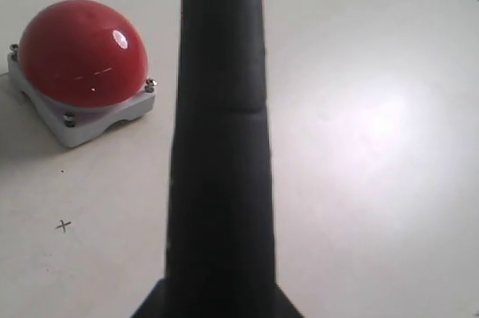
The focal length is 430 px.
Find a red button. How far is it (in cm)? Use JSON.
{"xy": [82, 52], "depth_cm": 29.3}
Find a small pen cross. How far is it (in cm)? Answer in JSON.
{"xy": [63, 226], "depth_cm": 29.6}
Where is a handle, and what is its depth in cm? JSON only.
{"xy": [221, 177], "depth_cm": 7.2}
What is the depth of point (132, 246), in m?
0.306
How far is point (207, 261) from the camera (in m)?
0.071
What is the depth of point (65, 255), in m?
0.287
